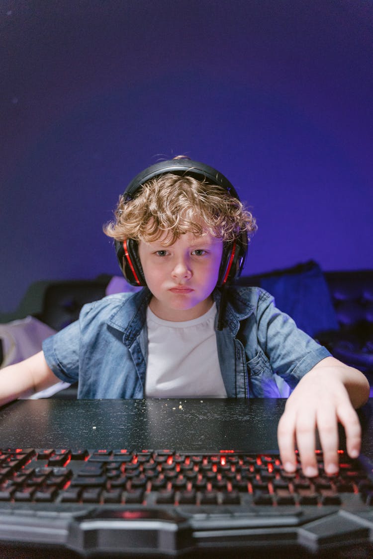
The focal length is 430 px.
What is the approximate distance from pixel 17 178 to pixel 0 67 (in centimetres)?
56

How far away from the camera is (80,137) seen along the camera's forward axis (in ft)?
7.95

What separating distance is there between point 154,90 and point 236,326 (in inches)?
70.3

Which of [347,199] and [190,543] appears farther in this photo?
[347,199]

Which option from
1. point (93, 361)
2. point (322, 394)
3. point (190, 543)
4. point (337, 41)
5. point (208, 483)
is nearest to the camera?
point (190, 543)

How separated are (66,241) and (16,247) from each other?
11.3 inches

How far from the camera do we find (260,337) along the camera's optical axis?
3.47 feet

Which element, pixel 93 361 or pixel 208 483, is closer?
pixel 208 483

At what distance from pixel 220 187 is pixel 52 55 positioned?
1.84 metres

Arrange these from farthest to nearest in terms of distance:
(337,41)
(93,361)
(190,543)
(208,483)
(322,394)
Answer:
(337,41)
(93,361)
(322,394)
(208,483)
(190,543)

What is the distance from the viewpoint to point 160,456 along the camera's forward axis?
522 millimetres

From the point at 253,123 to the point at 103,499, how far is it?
230 cm

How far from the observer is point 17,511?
16.3 inches

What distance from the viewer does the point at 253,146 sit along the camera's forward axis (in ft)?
7.97

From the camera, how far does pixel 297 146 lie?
2.41 m

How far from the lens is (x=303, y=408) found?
0.56m

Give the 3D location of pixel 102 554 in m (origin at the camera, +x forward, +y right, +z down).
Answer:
(0.39, -0.08, 0.25)

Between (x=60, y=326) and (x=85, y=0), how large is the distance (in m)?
1.66

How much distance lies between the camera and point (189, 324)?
1.11 m

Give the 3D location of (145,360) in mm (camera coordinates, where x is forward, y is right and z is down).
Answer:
(1080, -101, 202)

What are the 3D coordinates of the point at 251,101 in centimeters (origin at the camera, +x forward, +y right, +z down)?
(238, 36, -97)

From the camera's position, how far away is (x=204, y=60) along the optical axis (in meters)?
2.32
